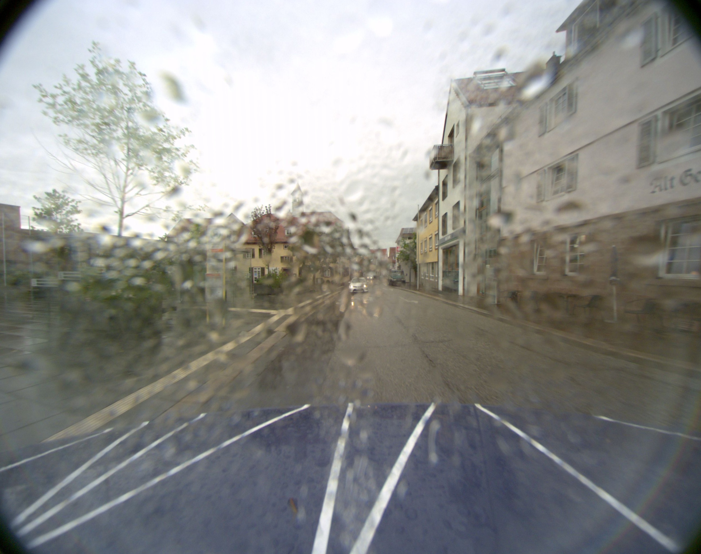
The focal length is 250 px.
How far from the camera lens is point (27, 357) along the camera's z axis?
486cm

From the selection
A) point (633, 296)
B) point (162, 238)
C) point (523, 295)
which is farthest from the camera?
point (162, 238)

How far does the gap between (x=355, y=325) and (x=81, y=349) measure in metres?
6.71

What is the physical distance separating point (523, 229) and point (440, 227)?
13193 mm

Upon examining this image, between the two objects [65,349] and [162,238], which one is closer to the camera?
[65,349]

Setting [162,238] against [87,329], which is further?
[162,238]

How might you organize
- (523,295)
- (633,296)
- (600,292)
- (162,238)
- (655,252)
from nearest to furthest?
(655,252) → (633,296) → (600,292) → (523,295) → (162,238)

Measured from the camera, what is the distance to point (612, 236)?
7.11 meters

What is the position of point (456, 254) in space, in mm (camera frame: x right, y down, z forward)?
(7699, -1860, 18165)

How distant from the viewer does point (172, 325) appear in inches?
313

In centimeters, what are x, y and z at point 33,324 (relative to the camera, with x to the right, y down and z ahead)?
(-1011, 142, 781)

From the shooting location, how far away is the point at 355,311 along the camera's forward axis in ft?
37.1

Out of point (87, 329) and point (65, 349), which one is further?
point (87, 329)

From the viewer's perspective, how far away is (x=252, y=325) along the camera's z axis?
7.92 meters

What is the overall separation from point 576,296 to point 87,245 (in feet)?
52.6

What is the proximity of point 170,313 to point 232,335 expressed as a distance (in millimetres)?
2993

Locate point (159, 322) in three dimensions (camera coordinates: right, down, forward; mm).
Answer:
(-5979, 1329, 7637)

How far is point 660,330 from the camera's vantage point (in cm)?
604

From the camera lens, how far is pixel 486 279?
14195 millimetres

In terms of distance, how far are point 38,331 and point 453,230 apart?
21.2 m

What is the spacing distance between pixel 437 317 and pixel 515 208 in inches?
261

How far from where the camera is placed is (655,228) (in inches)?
241

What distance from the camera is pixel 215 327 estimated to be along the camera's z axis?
7537 millimetres
